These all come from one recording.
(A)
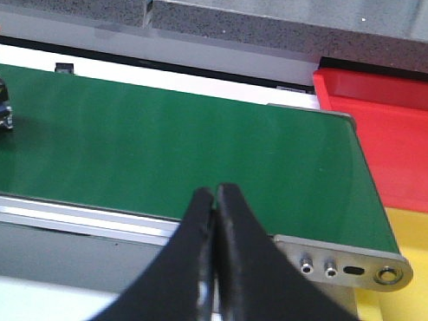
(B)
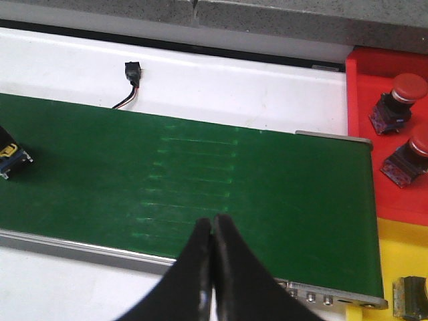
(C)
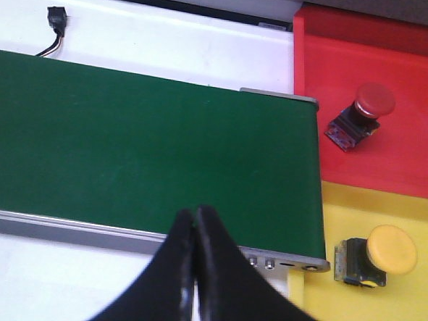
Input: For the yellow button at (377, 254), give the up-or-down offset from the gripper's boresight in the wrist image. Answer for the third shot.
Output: 10.8 cm down
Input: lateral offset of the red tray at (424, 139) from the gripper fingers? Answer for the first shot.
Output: 23.3 cm to the right
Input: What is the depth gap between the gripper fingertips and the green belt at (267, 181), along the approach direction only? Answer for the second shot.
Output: 18.8 cm
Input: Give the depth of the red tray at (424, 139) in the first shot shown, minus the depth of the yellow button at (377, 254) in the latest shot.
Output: 21.4 cm
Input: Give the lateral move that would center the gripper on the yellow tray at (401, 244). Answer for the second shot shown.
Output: 19.2 cm to the right
